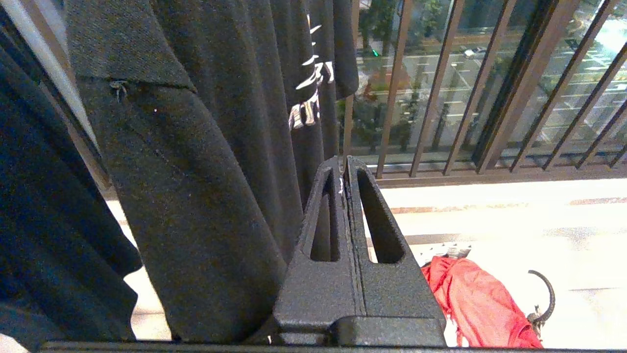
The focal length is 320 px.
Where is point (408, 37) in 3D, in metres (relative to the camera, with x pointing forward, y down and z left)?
(0.895, -0.400, -0.257)

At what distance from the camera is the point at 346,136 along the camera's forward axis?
114.0 cm

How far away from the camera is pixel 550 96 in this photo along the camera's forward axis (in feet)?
3.33

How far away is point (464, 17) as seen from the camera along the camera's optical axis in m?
0.86

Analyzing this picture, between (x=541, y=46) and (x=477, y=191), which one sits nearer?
(x=541, y=46)

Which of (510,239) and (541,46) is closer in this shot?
(541,46)

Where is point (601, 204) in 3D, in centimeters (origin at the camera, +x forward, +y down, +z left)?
(128.2, 10.4, -114.8)

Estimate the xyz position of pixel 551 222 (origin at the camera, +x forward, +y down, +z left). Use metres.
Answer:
(1.380, 0.188, -1.023)

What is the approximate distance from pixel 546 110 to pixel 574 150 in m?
0.27

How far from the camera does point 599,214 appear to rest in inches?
52.80

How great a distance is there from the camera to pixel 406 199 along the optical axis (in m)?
1.28

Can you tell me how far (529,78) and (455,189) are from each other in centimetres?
45.7

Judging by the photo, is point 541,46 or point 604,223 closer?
point 541,46

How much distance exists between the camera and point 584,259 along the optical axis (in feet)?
4.39

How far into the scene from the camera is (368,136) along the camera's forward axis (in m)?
1.15

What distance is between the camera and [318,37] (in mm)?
384

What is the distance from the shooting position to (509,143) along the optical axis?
1169mm

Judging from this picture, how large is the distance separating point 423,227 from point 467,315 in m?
0.58

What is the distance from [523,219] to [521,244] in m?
0.12

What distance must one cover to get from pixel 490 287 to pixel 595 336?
68.2 cm

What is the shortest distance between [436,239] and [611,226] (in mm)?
762
